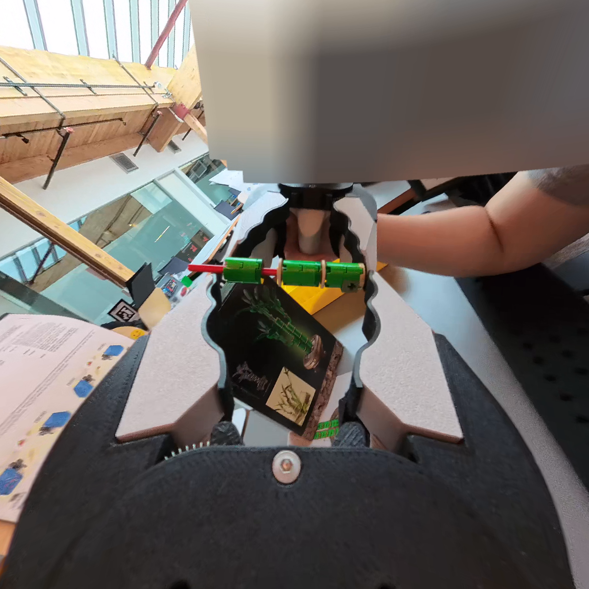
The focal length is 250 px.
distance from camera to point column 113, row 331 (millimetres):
506
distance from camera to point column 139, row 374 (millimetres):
74
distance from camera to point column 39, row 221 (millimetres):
2495
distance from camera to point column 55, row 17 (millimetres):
3576
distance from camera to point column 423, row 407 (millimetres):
65
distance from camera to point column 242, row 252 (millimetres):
170
